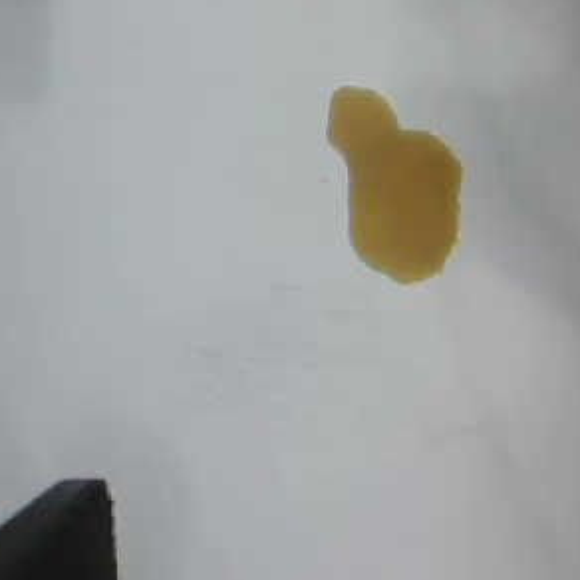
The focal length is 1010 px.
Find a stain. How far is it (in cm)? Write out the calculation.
Pixel: (406, 175)
Edge pixels: (383, 97), (422, 278)
Span in pixels = √((422 − 383)² + (278 − 97)²) = 185 px
True span ≈ 6.7 cm
Depth = focal length × true span / span in pixels = 1010 × 6.7 / 185 = 36.6 cm
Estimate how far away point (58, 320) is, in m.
0.525
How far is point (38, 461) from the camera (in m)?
0.558
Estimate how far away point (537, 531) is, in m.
0.342
